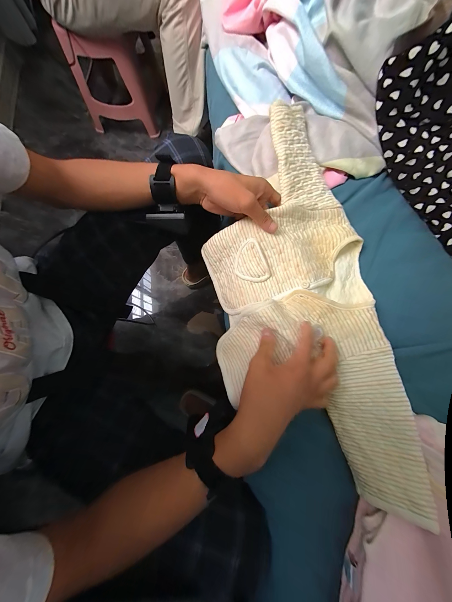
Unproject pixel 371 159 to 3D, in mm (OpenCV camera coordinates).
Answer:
(263, -256, 371)

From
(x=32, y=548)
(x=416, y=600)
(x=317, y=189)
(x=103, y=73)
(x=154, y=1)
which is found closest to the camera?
(x=32, y=548)

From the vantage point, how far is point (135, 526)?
0.20m

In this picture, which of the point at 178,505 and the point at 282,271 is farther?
the point at 282,271

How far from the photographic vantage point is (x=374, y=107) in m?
0.34

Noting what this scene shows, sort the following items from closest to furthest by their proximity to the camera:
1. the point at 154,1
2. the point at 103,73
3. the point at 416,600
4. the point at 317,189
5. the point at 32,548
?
the point at 32,548, the point at 416,600, the point at 317,189, the point at 154,1, the point at 103,73

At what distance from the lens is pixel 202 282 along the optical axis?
2.649ft

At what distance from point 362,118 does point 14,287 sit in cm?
60.3

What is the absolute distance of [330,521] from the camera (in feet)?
0.91

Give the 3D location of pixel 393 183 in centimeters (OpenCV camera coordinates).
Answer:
(31.4, -22.1, 38.4)

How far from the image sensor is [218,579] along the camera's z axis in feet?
1.94

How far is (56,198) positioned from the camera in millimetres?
325

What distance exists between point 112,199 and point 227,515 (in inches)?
18.60

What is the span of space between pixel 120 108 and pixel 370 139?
102.9 cm

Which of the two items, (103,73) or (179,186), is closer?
(179,186)

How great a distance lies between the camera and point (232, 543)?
0.24 metres

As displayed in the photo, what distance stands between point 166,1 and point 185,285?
813 millimetres

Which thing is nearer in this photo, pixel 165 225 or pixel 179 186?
pixel 179 186

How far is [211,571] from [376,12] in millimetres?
1305

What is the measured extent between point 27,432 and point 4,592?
0.21 metres

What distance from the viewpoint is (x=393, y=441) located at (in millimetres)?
250

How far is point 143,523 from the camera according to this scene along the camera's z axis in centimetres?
20.7

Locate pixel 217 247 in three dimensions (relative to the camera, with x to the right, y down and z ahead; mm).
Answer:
(-15, -90, 346)
